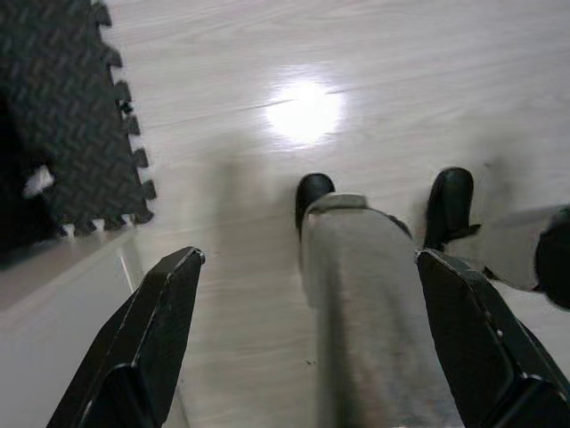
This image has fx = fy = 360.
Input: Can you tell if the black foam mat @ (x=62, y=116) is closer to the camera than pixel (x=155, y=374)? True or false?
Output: False.
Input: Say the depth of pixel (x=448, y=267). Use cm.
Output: 9.3 cm.
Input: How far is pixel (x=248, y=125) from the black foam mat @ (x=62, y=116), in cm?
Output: 28.9 cm.
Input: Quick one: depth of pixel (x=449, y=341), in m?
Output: 0.088 m.
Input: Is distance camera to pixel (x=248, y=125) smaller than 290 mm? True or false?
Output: False.
